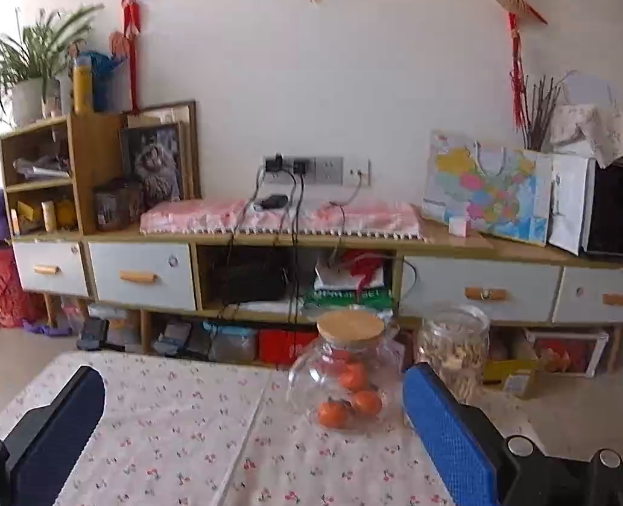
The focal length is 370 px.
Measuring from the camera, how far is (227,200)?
117.4 cm

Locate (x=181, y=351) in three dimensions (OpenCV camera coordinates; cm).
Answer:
(-37.4, 28.9, 100.8)

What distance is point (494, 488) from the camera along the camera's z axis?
0.201 feet

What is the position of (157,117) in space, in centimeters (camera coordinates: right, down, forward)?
(-52.4, -48.3, 116.5)

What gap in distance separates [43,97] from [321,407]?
1254 millimetres

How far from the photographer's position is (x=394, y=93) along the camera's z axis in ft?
3.538

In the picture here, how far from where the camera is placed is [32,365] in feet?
3.262

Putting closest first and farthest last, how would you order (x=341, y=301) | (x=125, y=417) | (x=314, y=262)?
(x=125, y=417) → (x=341, y=301) → (x=314, y=262)

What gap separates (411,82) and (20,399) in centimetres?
126.5

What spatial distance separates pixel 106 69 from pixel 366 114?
923mm

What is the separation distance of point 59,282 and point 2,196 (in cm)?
43.7

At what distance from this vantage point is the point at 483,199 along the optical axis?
104.9 centimetres

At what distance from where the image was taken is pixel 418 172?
113.4cm

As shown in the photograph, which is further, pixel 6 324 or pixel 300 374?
pixel 6 324

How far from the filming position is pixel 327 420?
16.76 inches

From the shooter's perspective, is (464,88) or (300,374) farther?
(464,88)

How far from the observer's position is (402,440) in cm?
41.2

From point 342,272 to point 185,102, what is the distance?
771 millimetres

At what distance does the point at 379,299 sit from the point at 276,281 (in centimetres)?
29.6

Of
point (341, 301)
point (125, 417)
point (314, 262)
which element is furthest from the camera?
point (314, 262)

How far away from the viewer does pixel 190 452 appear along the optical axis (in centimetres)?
37.5

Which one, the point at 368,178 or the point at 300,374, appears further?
the point at 368,178

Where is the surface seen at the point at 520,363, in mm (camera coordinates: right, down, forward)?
(587, 292, 878)
